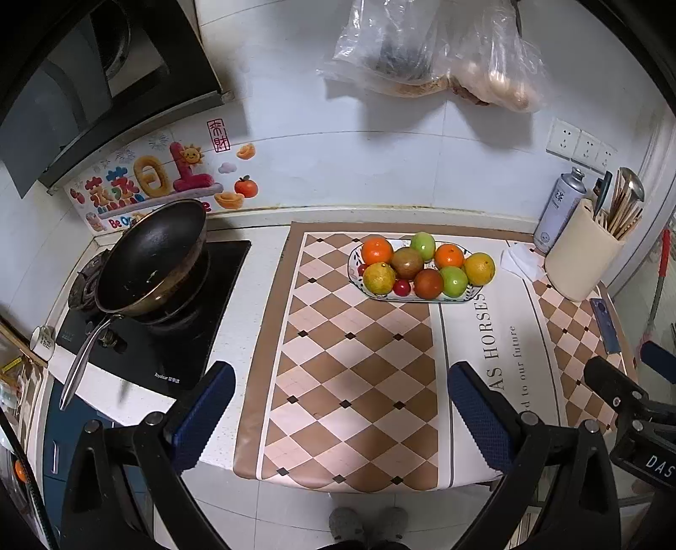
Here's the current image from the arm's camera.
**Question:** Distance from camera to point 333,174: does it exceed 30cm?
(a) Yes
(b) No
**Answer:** a

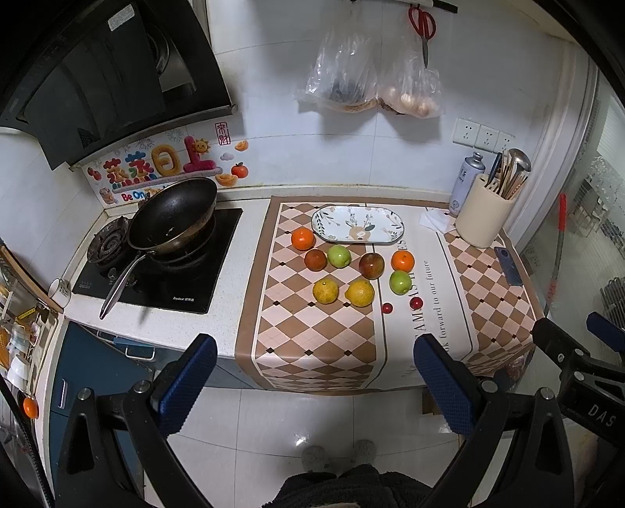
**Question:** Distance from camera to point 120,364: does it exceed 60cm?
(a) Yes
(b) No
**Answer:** a

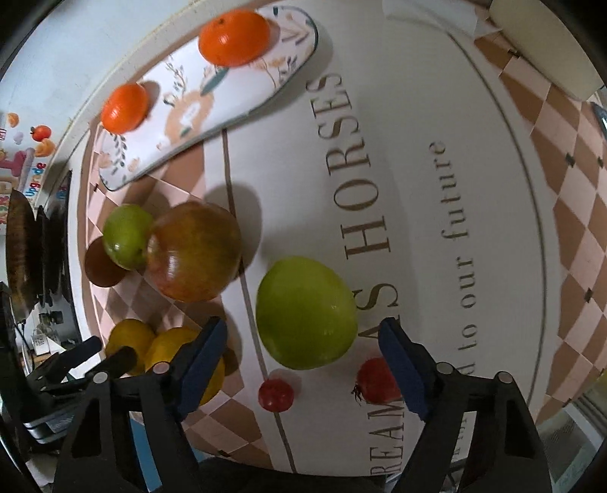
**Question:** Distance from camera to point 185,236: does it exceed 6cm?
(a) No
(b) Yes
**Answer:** b

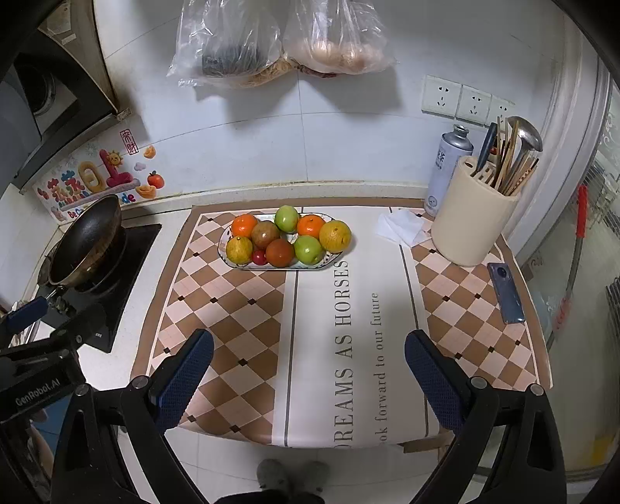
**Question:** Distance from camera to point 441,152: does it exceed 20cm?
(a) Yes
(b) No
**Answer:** a

